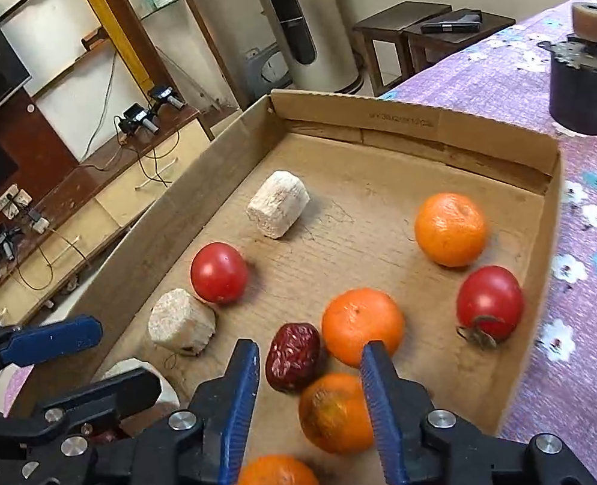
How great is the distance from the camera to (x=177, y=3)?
4.806 feet

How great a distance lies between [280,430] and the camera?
0.476 ft

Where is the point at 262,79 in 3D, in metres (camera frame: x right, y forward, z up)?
(-0.210, 2.009, 0.950)

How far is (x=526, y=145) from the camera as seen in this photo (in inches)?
6.57

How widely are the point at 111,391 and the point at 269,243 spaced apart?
4.87 inches

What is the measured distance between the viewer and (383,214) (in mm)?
204

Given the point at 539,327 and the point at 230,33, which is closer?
the point at 539,327

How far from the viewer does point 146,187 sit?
1560 mm

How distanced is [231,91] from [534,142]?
1952mm

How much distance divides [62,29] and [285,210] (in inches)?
74.34

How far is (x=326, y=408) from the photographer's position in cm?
12.2

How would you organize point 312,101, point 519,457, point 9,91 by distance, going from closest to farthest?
point 519,457 → point 312,101 → point 9,91

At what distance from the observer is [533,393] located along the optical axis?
0.407 ft

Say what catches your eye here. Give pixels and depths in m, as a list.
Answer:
- stemmed tomato (489, 303): 0.130 m
- orange (337, 413): 0.119 m

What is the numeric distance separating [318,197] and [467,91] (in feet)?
0.523

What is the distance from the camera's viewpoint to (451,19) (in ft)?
3.421

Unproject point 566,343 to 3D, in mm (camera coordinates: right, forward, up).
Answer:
(121, 130, -45)

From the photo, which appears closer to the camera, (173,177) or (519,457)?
(519,457)
